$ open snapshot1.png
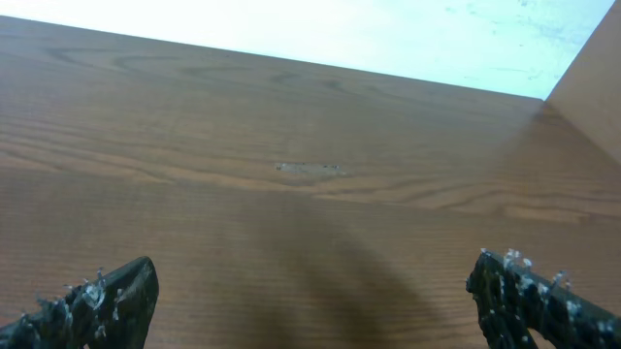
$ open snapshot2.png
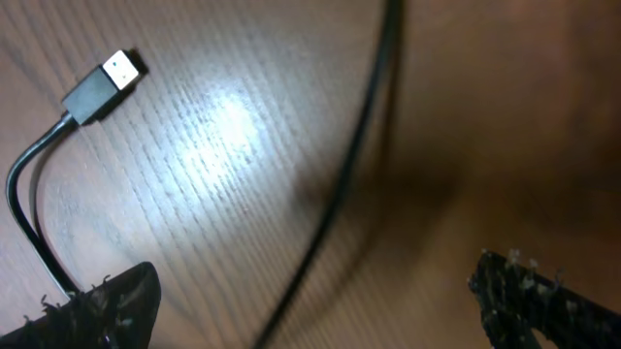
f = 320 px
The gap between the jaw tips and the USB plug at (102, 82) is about 12.3 centimeters.
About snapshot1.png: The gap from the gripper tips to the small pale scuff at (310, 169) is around 27.6 centimeters.
